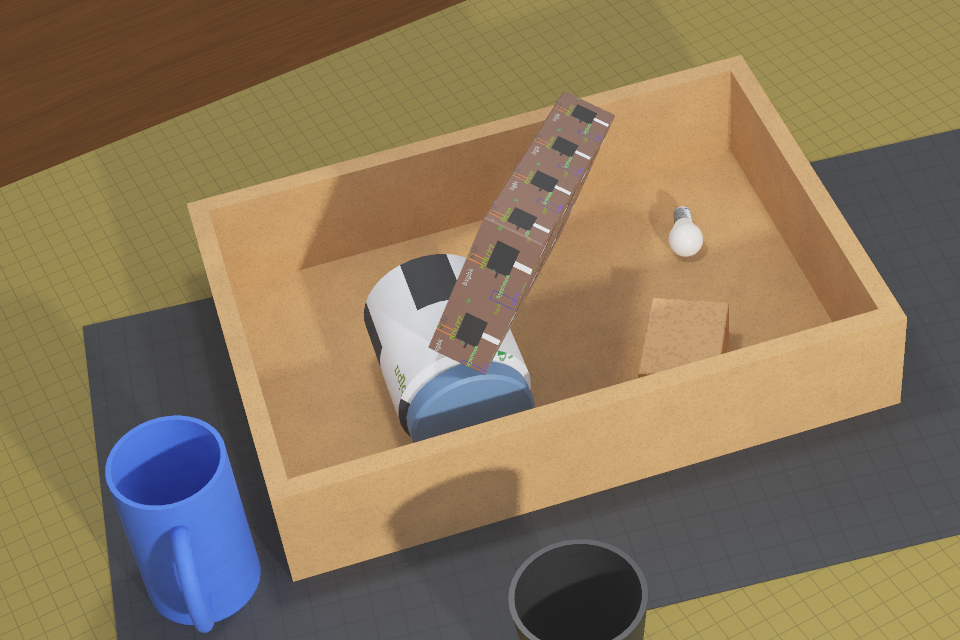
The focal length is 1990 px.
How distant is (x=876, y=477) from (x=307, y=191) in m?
0.404

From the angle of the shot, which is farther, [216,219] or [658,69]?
[658,69]

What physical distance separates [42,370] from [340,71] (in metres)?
0.337

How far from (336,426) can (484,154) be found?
0.693 feet

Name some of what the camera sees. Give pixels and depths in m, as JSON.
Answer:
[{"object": "box", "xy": [520, 233], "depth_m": 1.089}, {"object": "mug", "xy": [188, 530], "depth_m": 1.080}]

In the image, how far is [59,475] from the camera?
1235 millimetres

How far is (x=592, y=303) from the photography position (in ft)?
4.218

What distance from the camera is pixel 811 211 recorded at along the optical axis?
48.56 inches

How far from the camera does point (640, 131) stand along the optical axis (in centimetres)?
133.5

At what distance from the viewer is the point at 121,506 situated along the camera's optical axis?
3.544 feet

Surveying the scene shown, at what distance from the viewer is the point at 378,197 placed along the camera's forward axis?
4.295 ft

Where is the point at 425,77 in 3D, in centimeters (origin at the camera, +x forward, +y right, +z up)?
(146.7, -4.0, 17.8)

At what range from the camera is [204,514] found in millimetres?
1082

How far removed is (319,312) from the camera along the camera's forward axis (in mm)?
1304

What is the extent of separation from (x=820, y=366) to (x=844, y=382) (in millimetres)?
26

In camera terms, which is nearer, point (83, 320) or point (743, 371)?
point (743, 371)

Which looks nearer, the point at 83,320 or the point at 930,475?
the point at 930,475

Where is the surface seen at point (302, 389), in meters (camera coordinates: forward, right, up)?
(1.259, -0.112, -0.044)
